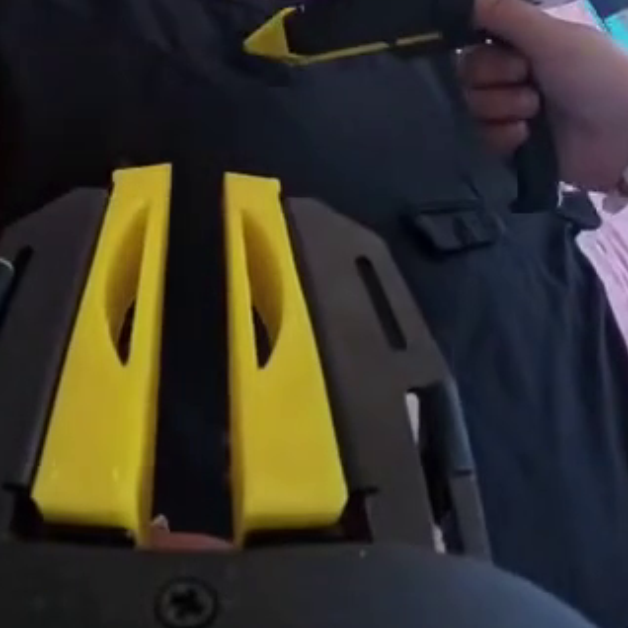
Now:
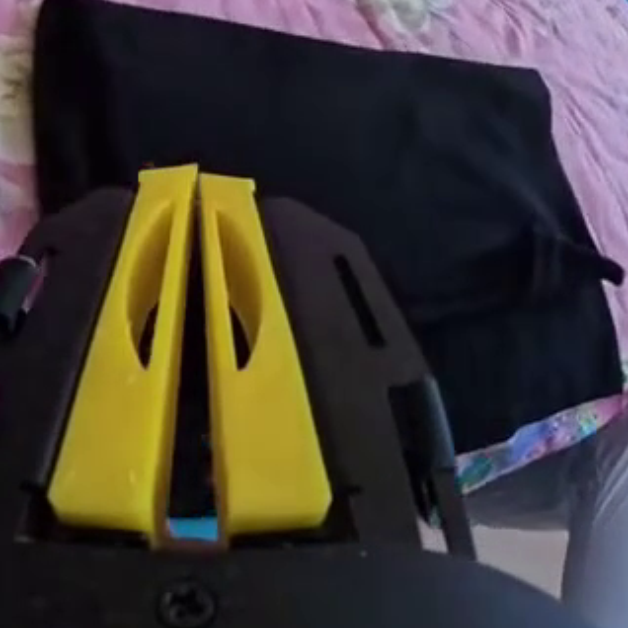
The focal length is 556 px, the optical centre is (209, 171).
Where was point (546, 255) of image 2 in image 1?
[622, 491]
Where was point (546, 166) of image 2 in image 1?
[616, 366]
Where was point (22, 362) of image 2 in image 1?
on the gripper
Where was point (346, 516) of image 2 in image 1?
on the gripper
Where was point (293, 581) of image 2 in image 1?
on the gripper
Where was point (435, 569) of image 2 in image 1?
on the gripper
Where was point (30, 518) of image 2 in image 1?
on the gripper
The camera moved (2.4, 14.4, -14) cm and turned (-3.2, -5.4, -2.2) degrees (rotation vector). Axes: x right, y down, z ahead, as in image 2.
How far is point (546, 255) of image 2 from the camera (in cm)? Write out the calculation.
In image 1: (622, 491)
Lens distortion: too large to triangulate
Depth ≈ 40.2 cm
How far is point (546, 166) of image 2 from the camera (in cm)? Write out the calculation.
In image 1: (616, 366)
Lens distortion: too large to triangulate
Depth ≈ 45.5 cm
